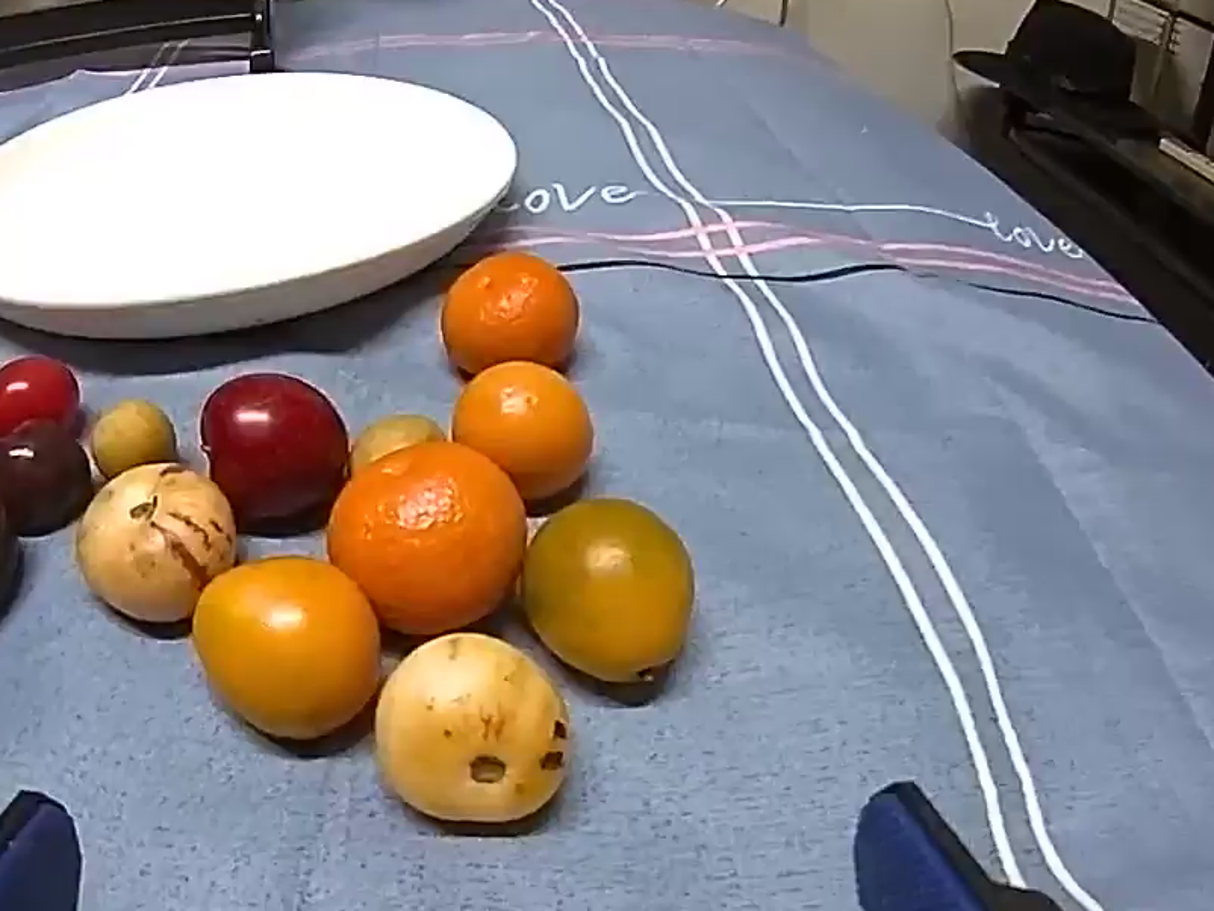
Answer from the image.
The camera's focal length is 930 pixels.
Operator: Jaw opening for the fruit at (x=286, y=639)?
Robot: 3.9cm
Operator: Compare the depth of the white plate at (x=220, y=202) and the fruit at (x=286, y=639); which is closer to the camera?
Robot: The fruit
